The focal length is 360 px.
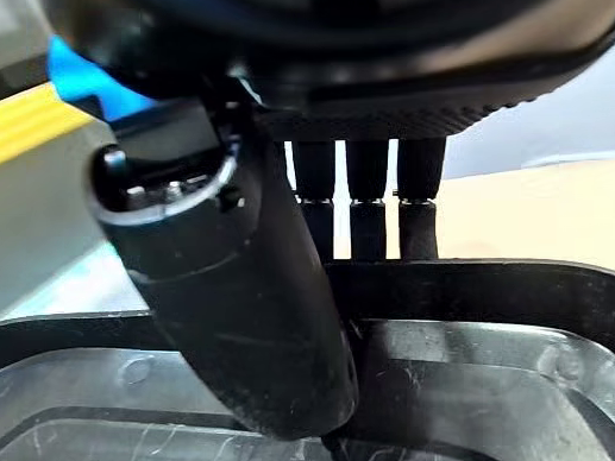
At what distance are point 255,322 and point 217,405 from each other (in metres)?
0.07

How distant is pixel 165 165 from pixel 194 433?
0.10 meters

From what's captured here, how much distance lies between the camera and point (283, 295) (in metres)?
0.07

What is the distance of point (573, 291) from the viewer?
0.11 m

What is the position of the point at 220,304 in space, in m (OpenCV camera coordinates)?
(-0.016, 0.014, 0.067)

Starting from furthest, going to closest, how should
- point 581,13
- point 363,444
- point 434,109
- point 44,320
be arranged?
1. point 44,320
2. point 363,444
3. point 434,109
4. point 581,13

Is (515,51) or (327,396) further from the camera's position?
(327,396)

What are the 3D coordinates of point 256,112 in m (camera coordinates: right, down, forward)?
(-0.009, -0.022, 0.066)

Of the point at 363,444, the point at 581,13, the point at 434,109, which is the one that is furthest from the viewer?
the point at 363,444

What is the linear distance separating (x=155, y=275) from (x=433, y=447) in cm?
9.0

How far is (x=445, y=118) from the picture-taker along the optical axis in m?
0.08

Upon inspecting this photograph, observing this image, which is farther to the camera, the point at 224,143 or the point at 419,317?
the point at 419,317

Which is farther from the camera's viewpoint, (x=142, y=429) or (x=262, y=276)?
(x=142, y=429)

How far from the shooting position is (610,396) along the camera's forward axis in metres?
0.10

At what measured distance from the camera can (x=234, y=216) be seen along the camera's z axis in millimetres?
61

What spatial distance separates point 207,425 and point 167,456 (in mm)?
15

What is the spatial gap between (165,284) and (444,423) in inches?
3.52

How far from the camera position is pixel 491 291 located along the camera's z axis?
0.12m

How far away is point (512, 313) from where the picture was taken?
0.388 ft

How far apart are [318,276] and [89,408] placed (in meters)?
0.12

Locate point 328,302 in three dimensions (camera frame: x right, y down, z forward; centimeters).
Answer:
(0.5, 1.7, 8.3)

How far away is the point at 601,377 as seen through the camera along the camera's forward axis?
107 mm

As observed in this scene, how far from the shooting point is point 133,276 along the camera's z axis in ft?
0.21
